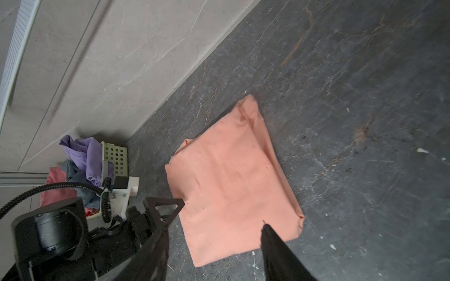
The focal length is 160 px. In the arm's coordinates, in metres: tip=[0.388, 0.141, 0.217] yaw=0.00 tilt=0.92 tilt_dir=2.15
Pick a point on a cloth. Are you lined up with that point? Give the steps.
Cloth: at (225, 175)
Where the gripper would land if lowered vertically: (285, 202)
Error right in the picture ≈ -0.105 m
Error up in the picture ≈ 0.044 m
Picture right, in the arm's axes = (cos(yaw), sin(yaw)) = (cos(0.00), sin(0.00)) = (1.000, 0.000)
Picture up, in the arm's axes = (-sin(yaw), cos(yaw)) = (0.000, 1.000)
Move = error right × picture right + error up × picture up = -0.105 × (1.000, 0.000) + 0.044 × (0.000, 1.000) = (-0.105, 0.044) m
Target = tip + move = (0.388, 0.141) + (-0.105, 0.044) = (0.283, 0.185) m
Length of the move = √((-0.105)² + 0.044²) = 0.114 m
Lined up (within 0.02 m)? 0.114 ≥ 0.02, so no
